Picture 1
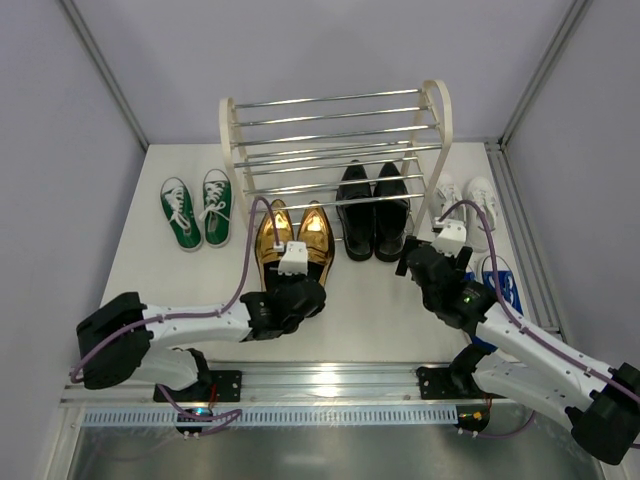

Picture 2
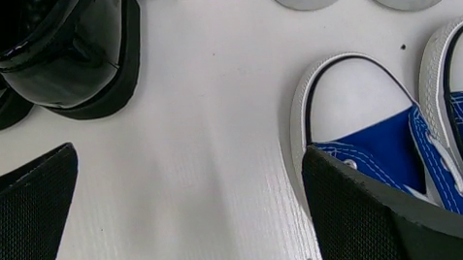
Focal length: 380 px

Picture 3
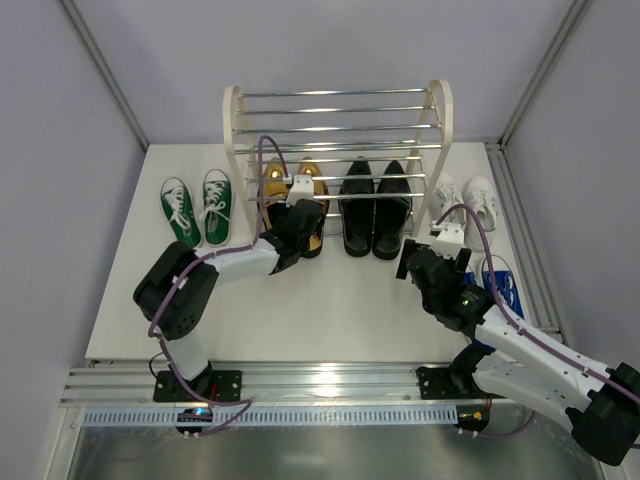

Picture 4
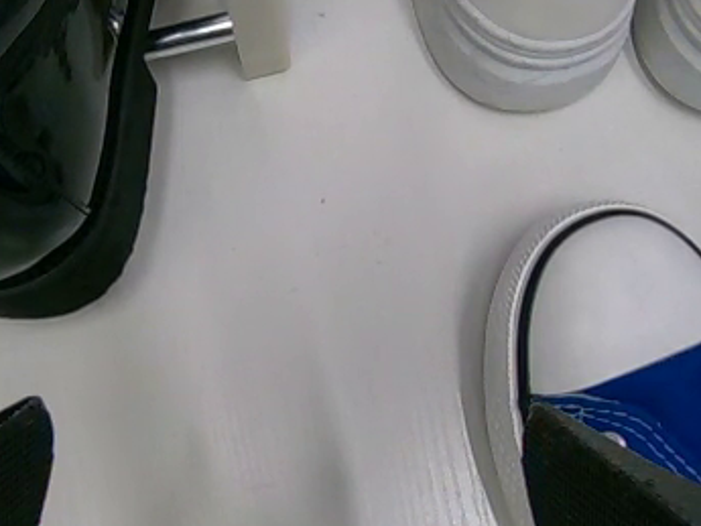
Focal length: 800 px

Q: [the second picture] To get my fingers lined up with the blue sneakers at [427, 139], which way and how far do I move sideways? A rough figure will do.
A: right: 140 millimeters
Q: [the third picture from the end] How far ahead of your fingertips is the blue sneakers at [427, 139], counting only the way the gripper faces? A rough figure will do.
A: around 49 millimeters
